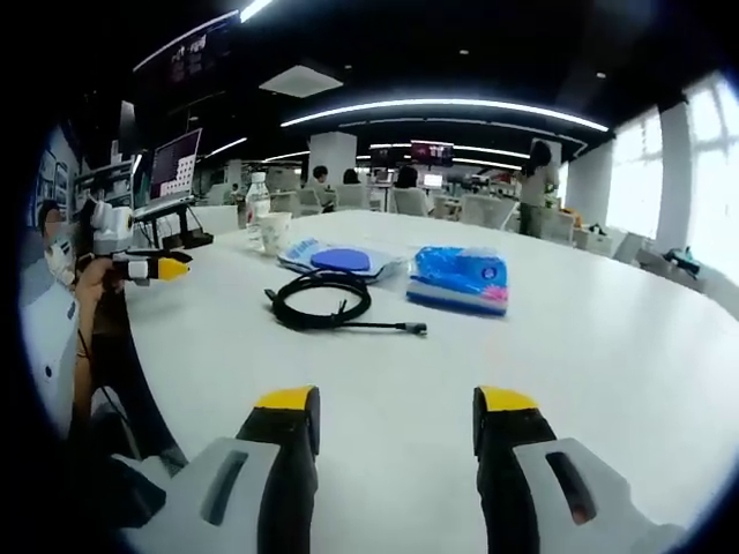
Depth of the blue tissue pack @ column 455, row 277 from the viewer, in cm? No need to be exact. Roughly 31cm from the viewpoint.
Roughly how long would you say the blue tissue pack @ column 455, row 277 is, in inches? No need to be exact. I'd put the blue tissue pack @ column 455, row 277 at 5in.
